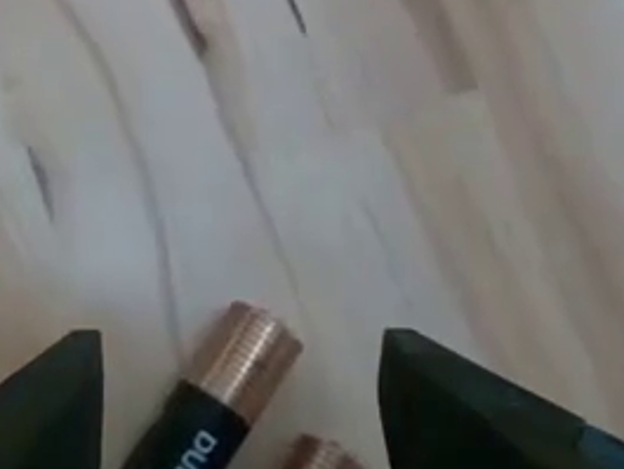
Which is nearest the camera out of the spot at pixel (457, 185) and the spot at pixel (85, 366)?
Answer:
The spot at pixel (85, 366).
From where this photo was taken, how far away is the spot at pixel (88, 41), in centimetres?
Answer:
About 13.1 cm.
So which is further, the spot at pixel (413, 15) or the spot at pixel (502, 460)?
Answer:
The spot at pixel (413, 15).
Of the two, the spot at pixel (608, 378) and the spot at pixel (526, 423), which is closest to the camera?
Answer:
The spot at pixel (526, 423).
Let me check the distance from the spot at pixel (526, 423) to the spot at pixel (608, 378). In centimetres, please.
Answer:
About 8.3 cm.
